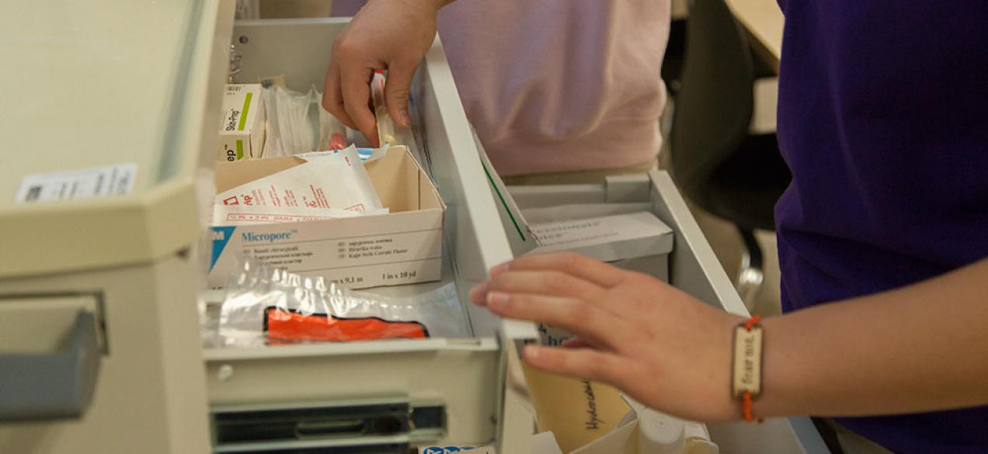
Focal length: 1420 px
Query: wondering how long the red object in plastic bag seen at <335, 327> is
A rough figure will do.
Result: 11 cm
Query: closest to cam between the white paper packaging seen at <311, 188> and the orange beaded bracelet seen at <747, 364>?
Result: the orange beaded bracelet
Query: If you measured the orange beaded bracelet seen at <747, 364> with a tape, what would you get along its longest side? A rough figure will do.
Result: 6 cm
